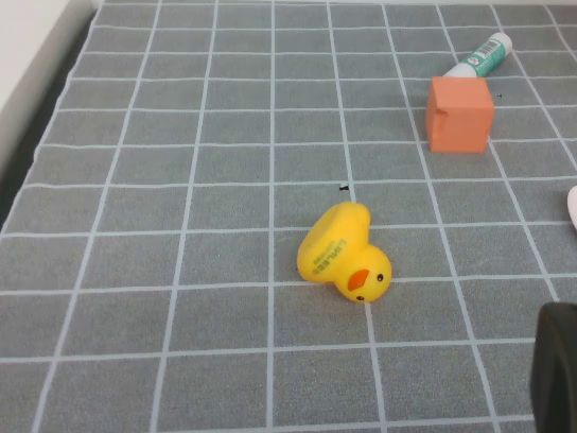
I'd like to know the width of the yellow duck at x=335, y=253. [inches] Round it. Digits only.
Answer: 2
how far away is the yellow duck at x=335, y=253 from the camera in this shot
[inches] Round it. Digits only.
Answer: 12
